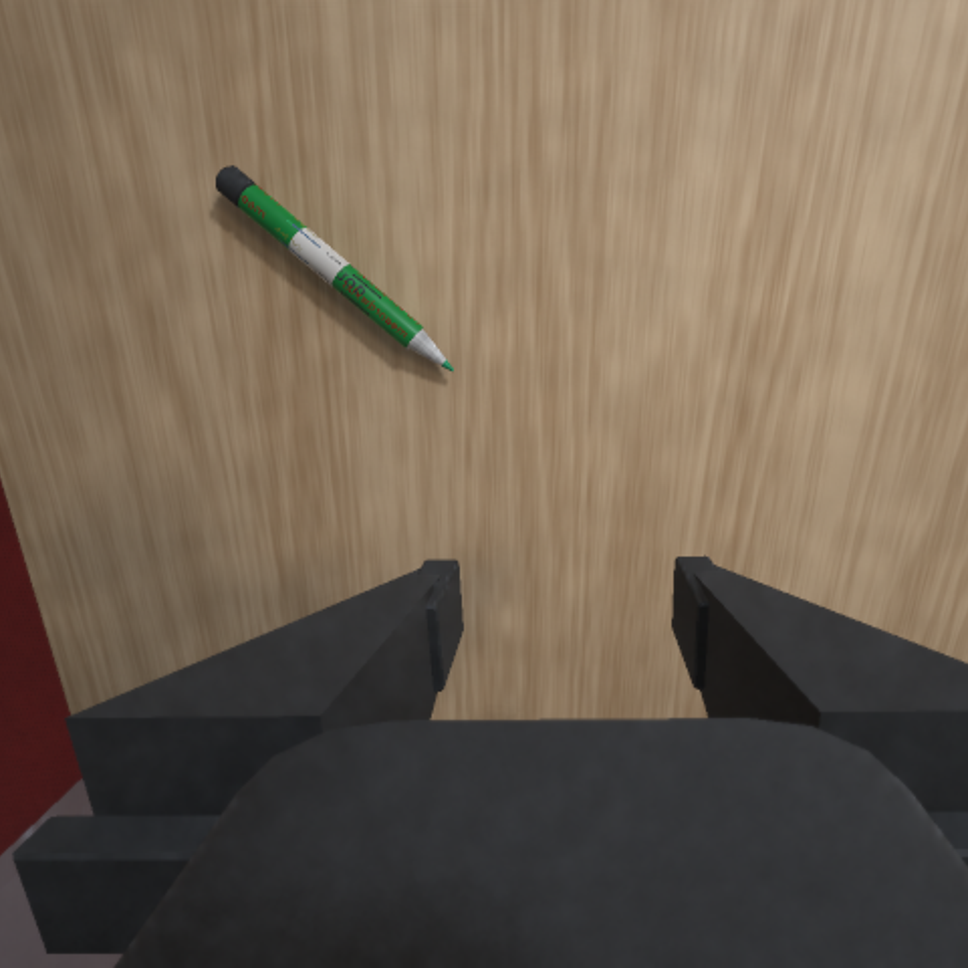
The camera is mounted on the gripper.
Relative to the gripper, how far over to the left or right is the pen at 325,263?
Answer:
Maybe 8.1 centimetres to the left.
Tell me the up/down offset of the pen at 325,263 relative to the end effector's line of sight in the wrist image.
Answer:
8.6 centimetres up relative to the gripper axis.
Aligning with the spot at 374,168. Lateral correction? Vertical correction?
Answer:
Move 6.4 centimetres to the left and 11.7 centimetres up to align with the spot at 374,168.
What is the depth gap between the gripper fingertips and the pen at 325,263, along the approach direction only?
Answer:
7.0 centimetres forward.
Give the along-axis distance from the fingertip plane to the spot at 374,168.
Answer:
Approx. 7.8 centimetres.
